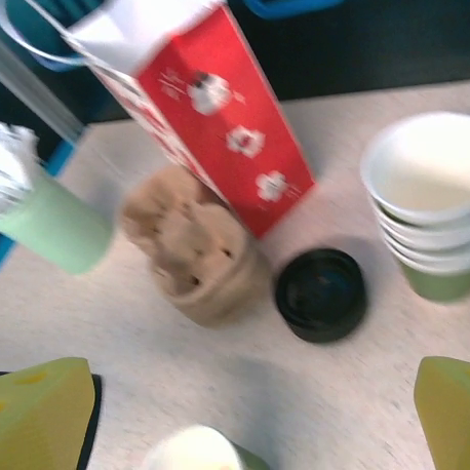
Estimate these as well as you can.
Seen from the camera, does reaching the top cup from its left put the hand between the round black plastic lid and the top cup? Yes
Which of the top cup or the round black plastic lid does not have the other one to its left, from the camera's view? The round black plastic lid
